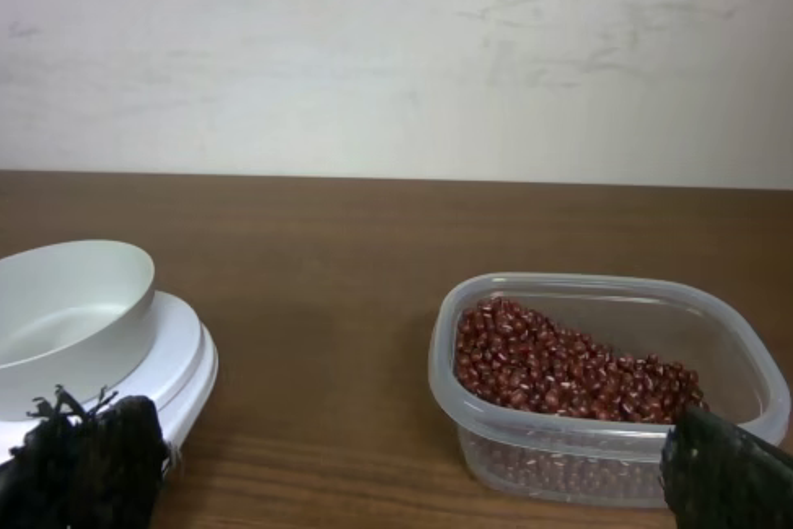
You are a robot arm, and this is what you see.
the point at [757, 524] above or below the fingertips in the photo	below
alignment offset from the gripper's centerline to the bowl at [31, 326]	246 mm left and 118 mm down
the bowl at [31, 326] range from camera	329 mm
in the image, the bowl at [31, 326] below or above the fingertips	above
